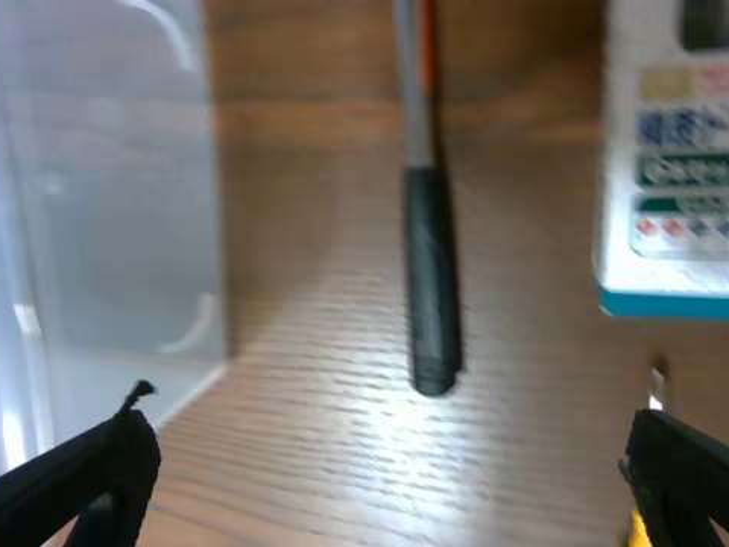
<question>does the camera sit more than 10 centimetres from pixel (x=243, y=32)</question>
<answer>yes</answer>
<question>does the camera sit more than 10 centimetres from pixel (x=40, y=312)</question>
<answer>yes</answer>
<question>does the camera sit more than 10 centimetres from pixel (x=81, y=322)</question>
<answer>yes</answer>
